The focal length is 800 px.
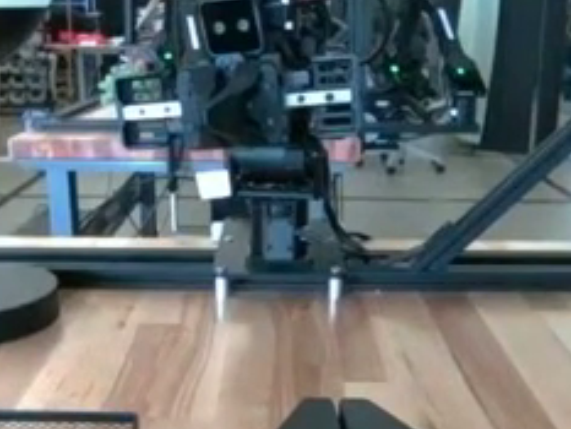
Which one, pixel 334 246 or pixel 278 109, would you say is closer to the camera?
pixel 278 109

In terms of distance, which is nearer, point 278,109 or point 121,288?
point 278,109

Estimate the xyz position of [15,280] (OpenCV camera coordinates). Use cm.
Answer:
(-25.1, 6.2, 73.3)

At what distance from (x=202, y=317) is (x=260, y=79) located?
22.4cm

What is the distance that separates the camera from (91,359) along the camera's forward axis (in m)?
0.629

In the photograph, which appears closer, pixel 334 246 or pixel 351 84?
pixel 351 84

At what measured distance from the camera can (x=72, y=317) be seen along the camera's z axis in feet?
2.368

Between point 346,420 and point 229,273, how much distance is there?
27.14 inches

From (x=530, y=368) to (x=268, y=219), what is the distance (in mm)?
295

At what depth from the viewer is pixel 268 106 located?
644 millimetres

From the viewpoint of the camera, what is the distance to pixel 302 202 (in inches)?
30.98

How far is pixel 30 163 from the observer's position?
1.876 m

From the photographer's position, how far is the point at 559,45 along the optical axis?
5.104 meters

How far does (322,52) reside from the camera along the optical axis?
676mm

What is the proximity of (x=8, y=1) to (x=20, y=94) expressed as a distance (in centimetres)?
441.6

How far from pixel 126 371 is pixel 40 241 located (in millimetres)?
344

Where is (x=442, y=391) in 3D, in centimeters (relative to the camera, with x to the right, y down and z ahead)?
(11.6, 13.0, 57.7)

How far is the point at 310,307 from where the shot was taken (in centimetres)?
74.6

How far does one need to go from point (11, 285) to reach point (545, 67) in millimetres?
4785

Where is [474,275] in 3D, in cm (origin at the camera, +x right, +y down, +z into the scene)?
(18.9, 6.3, 79.8)

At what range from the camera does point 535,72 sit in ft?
16.576
